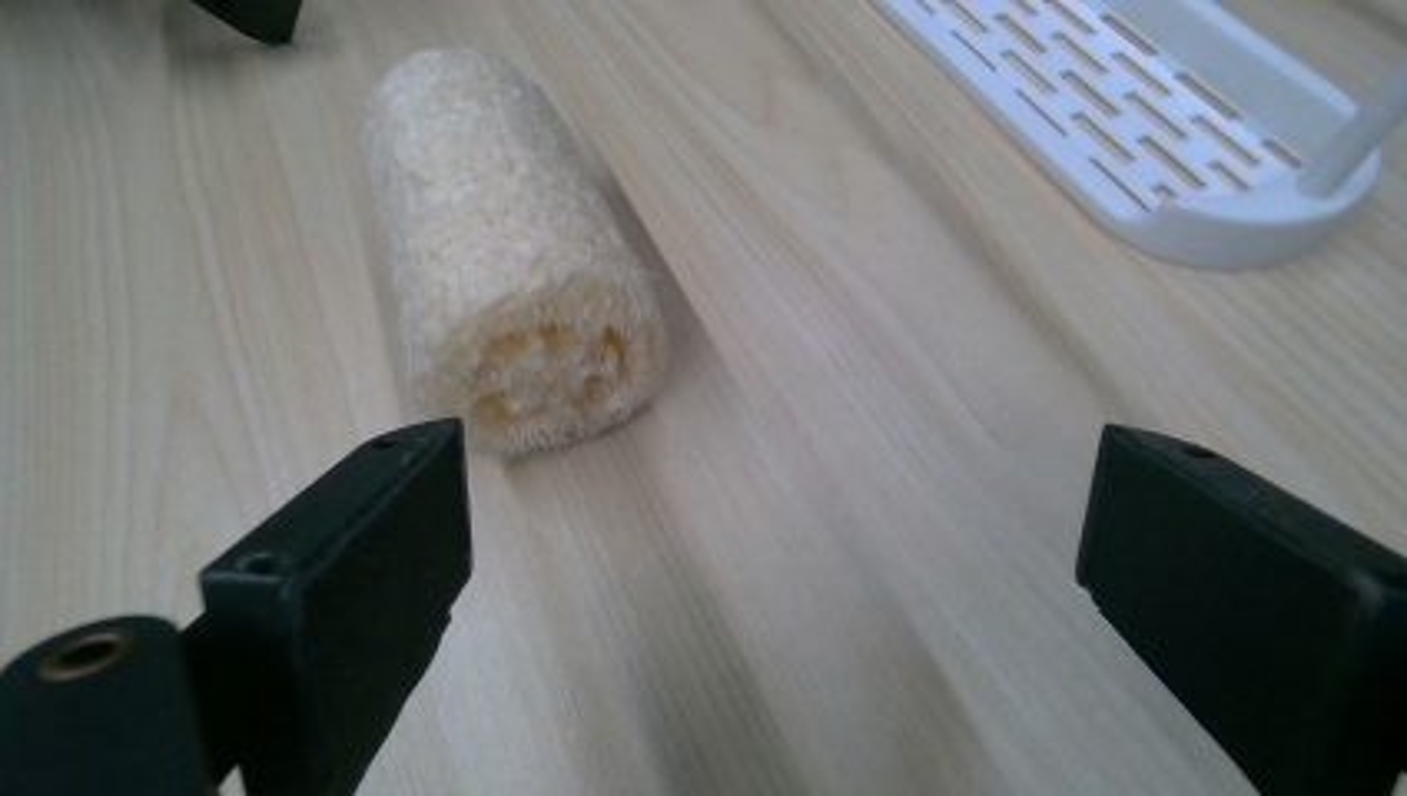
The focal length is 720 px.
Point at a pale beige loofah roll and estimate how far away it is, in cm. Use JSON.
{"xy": [519, 280], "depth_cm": 12.0}
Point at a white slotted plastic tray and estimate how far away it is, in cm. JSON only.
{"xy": [1176, 121], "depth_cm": 19.6}
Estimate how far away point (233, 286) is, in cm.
18.9
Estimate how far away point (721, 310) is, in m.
0.175
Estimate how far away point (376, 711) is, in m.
0.069
